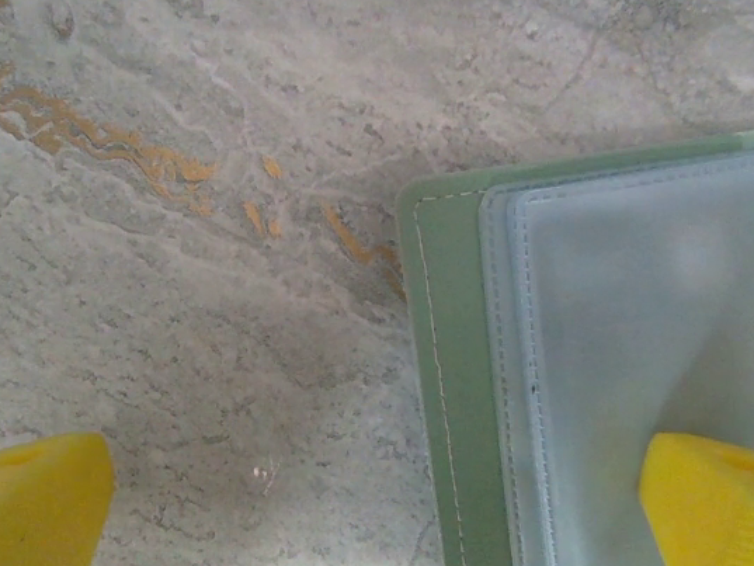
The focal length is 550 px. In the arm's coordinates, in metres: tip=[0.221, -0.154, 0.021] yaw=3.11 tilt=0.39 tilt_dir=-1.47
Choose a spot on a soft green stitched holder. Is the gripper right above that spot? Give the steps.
Soft green stitched holder: at (475, 412)
Going straight down, the gripper lands at: (378, 441)
Offset right in the image ≈ 0.018 m
Offset up in the image ≈ 0.007 m
Image right, in the arm's axes = (cos(yaw), sin(yaw)) = (cos(3.11), sin(3.11)) = (-1.000, 0.032)
Image up, in the arm's axes = (-sin(yaw), cos(yaw)) = (-0.032, -1.000)
Move = offset right * image right + offset up * image up = 0.018 * (-1.000, 0.032) + 0.007 * (-0.032, -1.000) = (-0.018, -0.006) m
Target = tip + move = (0.221, -0.154) + (-0.018, -0.006) = (0.203, -0.160) m
Distance to move = sqrt((-0.018)^2 + (-0.006)^2) = 0.019 m
Lined up (within 0.02 m)? 0.019 < 0.02, so yes
